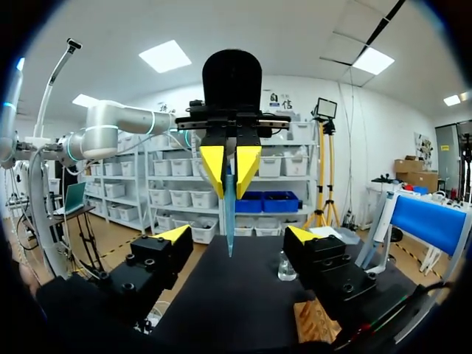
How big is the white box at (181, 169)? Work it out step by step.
Physical size ≈ 23.8 cm
Edge pixels: (180, 158), (182, 176)
Size in pixels = √((182 - 180)² + (176 - 158)²) = 18 px
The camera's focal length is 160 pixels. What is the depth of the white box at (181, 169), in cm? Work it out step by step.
Depth = focal length · physical size / size in pixels = 160 · 23.8 / 18 = 211.6 cm
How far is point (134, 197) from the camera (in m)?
2.514
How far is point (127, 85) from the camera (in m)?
2.047
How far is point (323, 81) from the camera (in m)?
2.134
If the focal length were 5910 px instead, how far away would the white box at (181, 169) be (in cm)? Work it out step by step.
Depth = focal length · physical size / size in pixels = 5910 · 23.8 / 18 = 7814.3 cm
